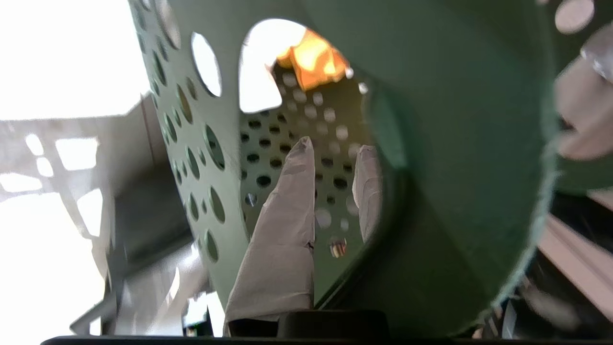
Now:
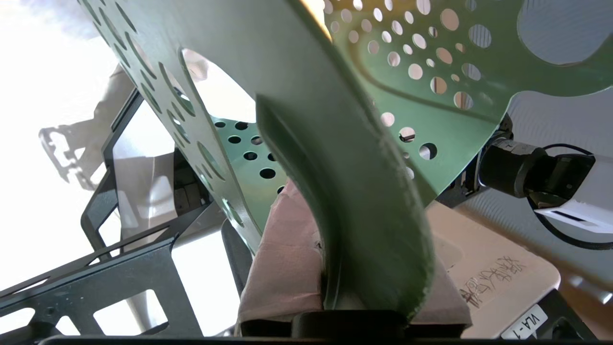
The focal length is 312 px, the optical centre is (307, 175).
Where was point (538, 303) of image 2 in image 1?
out of view
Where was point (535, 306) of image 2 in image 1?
out of view
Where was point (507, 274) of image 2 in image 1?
out of view
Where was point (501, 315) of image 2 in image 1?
out of view
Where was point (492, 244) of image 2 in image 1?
out of view
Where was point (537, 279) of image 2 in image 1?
out of view
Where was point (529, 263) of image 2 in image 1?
out of view
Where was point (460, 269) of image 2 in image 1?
out of view
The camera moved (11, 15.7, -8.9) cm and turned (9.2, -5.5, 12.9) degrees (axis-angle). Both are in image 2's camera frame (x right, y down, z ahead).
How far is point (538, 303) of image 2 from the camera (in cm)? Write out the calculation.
Match in image 1: out of view, so can't triangulate
Depth ≈ 23.2 cm
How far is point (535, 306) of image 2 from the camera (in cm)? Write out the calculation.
Match in image 1: out of view, so can't triangulate
Depth ≈ 23.0 cm
